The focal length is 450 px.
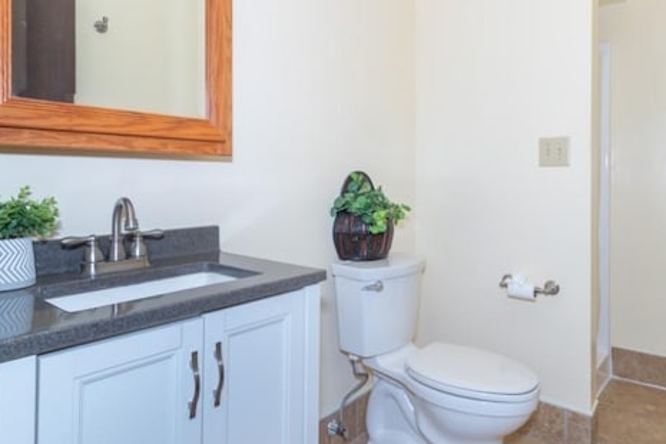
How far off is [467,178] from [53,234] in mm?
1596

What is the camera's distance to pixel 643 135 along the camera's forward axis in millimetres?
2217

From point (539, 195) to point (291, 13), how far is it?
4.04 feet

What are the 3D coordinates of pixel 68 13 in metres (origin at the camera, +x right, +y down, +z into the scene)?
(-0.65, -0.52, 1.16)

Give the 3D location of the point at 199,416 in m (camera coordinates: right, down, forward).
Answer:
(-0.26, 0.39, 0.96)

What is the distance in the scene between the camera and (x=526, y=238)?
1.87m

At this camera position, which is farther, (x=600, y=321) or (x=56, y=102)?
(x=600, y=321)

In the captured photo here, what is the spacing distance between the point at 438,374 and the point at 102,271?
39.9 inches

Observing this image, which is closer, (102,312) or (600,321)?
(102,312)

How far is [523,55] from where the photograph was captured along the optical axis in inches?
71.6

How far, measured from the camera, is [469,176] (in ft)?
6.72

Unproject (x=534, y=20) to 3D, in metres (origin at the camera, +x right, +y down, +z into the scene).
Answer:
(0.86, -0.86, 1.77)

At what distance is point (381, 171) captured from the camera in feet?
6.72

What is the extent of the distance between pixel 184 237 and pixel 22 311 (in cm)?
53

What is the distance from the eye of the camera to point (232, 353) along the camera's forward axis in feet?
3.34

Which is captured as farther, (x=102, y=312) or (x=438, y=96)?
(x=438, y=96)

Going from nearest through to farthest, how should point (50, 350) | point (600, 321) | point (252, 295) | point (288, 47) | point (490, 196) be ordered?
point (50, 350)
point (252, 295)
point (288, 47)
point (490, 196)
point (600, 321)

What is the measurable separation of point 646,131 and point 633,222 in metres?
0.50

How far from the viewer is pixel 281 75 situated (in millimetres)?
1597

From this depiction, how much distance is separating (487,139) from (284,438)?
147 centimetres

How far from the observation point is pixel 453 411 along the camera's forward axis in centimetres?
139

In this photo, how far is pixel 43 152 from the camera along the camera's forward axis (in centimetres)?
113

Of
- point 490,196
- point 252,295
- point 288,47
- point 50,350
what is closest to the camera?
point 50,350
